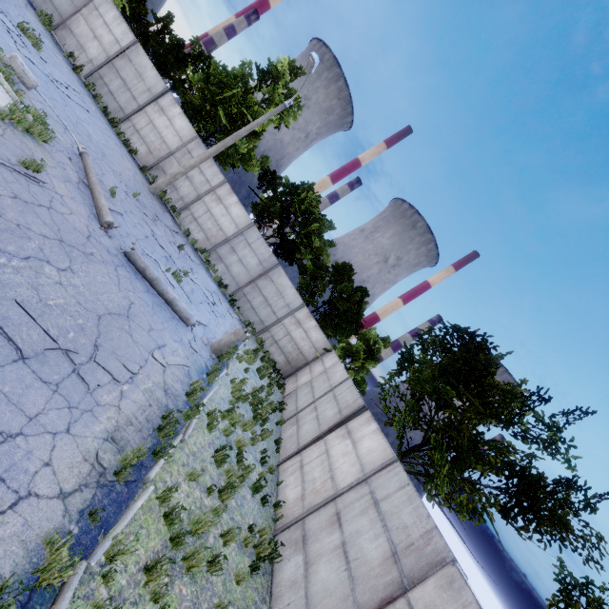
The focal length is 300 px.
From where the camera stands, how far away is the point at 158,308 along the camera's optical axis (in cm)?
927

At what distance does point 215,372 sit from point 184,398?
6.16 feet

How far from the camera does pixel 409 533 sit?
5859 mm

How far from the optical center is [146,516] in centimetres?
479

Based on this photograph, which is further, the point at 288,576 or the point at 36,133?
the point at 36,133

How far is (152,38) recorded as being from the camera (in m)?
22.4

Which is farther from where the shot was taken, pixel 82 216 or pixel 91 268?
pixel 82 216

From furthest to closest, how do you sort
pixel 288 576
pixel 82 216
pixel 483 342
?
1. pixel 483 342
2. pixel 82 216
3. pixel 288 576

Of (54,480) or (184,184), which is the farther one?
(184,184)

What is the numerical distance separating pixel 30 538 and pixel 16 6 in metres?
21.5

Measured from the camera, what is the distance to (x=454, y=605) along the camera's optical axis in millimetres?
4316

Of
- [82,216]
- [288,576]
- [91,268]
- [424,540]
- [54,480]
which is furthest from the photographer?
[82,216]

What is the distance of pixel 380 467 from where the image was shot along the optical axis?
7750 mm

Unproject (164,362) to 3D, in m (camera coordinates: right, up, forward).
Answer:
(-3.57, -1.46, 7.75)

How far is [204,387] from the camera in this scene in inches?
325

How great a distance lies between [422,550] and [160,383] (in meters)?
6.28

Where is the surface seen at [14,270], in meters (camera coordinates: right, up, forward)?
(-4.96, 0.58, 5.21)

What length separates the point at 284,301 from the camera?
61.9 feet

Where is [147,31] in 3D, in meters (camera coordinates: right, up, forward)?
(-10.90, 18.87, 21.08)

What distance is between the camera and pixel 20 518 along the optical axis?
336 cm

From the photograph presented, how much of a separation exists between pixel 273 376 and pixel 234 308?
4.63m

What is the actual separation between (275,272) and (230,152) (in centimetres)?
874

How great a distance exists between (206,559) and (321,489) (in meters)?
3.76
